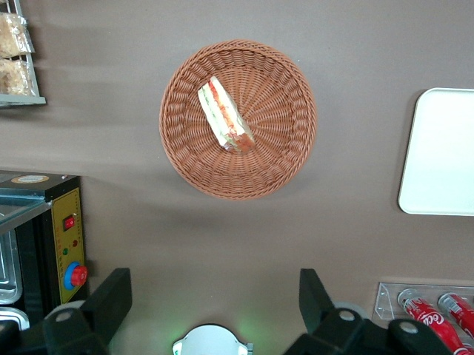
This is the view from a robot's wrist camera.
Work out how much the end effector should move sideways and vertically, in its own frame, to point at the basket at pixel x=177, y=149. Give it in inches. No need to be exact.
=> Left 4 inches; up 2 inches.
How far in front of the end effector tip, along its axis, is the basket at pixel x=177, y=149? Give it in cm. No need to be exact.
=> Around 42 centimetres.
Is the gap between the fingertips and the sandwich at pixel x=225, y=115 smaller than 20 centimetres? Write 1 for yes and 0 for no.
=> 0
